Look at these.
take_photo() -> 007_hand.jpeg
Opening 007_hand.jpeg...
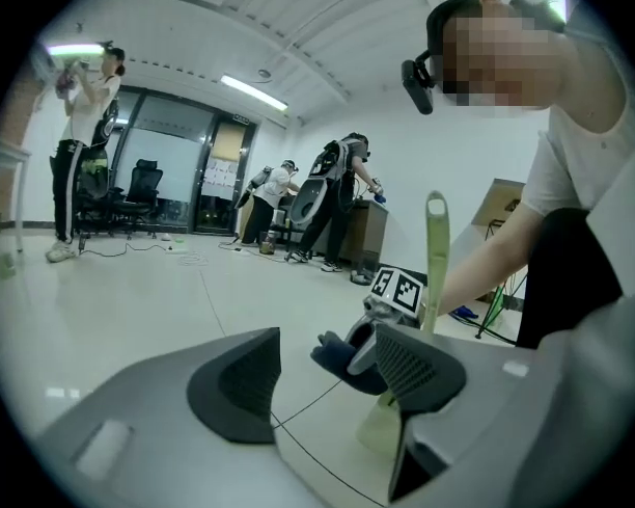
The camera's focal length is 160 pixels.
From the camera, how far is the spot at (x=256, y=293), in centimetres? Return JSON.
{"result_cm": 78}
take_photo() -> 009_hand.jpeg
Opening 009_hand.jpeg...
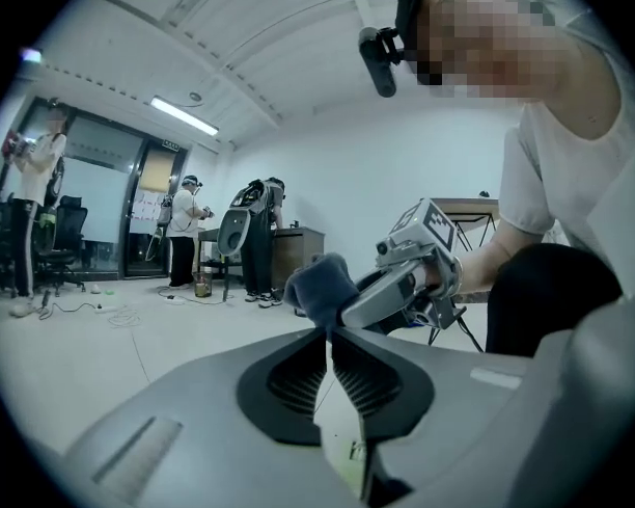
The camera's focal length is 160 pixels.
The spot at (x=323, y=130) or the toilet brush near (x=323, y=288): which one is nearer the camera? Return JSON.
{"result": "toilet brush near (x=323, y=288)"}
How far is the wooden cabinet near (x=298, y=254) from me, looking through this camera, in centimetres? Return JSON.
{"result_cm": 151}
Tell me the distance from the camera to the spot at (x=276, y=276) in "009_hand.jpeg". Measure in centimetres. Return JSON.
{"result_cm": 162}
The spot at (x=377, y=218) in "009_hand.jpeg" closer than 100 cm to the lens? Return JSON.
{"result": false}
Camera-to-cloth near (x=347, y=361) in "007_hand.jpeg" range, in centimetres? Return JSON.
{"result_cm": 22}
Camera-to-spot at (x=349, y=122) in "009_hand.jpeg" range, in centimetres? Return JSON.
{"result_cm": 184}
